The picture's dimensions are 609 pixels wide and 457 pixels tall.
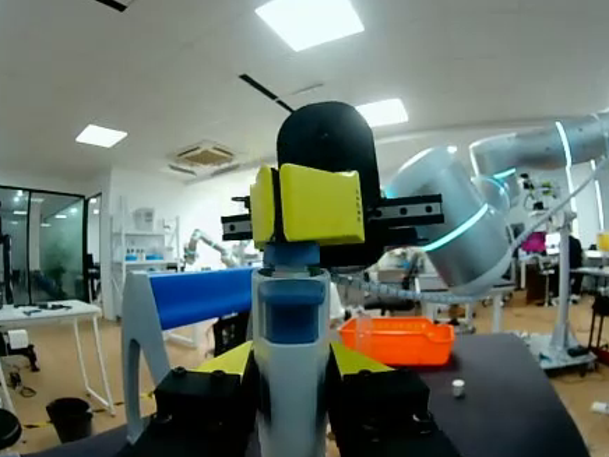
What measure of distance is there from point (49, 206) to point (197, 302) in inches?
234.65

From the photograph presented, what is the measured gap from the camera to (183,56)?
1.983 metres

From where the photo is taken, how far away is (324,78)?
2.559m

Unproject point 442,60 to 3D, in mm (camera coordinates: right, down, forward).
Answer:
(1261, -1513, 2168)

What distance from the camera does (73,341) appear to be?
2629 millimetres

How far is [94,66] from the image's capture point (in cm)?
175.9

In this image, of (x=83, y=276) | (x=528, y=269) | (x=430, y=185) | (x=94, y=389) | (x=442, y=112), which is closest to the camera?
(x=430, y=185)

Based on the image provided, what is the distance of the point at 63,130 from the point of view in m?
2.630

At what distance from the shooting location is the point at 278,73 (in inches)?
95.54

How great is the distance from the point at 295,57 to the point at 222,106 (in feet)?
3.558

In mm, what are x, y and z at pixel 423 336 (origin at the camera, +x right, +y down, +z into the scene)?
(280, 248, 619)

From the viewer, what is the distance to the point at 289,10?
1573mm

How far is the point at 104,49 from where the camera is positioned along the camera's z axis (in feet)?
5.274

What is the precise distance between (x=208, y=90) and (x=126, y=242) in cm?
302.0

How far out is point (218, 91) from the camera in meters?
2.610

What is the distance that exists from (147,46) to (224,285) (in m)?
2.288

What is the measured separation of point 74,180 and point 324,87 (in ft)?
16.654

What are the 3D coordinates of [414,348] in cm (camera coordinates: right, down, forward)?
(26.3, 28.3, 63.0)

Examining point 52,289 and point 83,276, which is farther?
point 83,276

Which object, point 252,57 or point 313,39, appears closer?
point 313,39

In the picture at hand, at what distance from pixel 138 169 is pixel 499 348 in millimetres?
5409

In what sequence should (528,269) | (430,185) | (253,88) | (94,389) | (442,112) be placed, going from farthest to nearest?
(528,269) > (442,112) > (253,88) > (94,389) > (430,185)

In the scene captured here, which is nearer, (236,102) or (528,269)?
(236,102)
